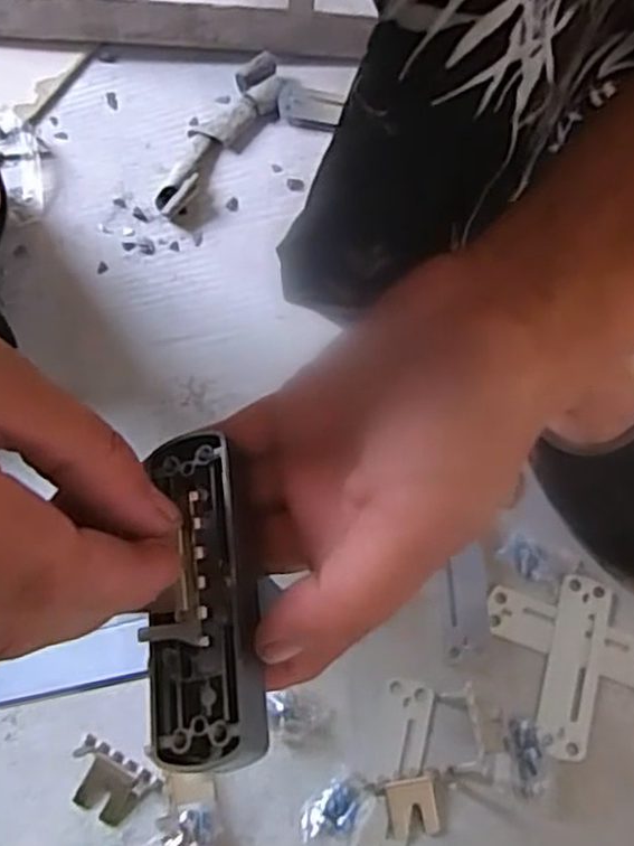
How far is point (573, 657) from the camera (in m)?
0.438
